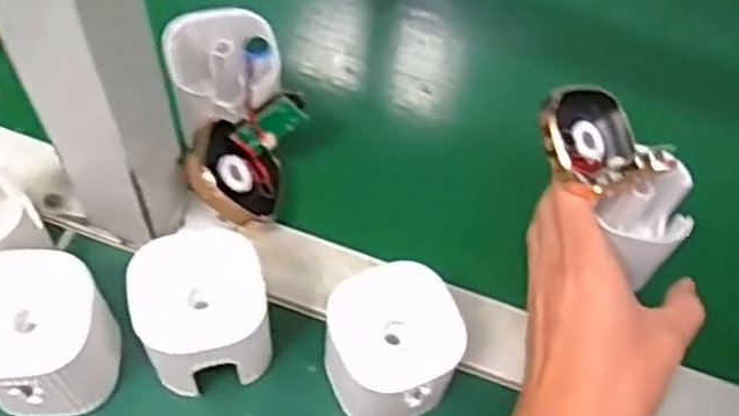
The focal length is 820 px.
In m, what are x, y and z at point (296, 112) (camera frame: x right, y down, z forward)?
(-0.037, -0.049, 0.427)

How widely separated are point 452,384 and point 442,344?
0.171ft

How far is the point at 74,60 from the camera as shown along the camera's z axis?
0.300m

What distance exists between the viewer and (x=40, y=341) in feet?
1.138

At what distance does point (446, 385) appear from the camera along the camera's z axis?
0.401 m

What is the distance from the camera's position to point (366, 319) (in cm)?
36.0

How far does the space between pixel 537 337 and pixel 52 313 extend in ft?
0.694

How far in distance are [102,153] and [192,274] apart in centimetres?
6.4

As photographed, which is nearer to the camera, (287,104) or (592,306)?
(592,306)

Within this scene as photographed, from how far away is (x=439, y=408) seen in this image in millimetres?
399

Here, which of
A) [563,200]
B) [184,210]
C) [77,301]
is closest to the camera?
[77,301]

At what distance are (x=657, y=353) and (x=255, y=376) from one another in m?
0.187

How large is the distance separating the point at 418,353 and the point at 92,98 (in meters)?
0.168

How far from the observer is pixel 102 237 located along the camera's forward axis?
435 mm

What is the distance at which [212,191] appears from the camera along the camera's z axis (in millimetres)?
410

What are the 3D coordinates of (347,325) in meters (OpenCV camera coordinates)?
(-0.009, 0.051, 0.356)

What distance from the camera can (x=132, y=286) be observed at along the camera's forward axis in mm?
359

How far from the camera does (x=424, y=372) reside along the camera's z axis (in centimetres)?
35.2

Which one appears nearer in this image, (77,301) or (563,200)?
(77,301)

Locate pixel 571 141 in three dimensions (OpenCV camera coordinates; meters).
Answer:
(0.097, -0.032, 0.388)

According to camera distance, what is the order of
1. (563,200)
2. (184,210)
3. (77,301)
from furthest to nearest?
(184,210), (563,200), (77,301)

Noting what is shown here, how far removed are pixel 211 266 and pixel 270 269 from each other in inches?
2.67

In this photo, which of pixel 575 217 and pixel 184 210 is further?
pixel 184 210
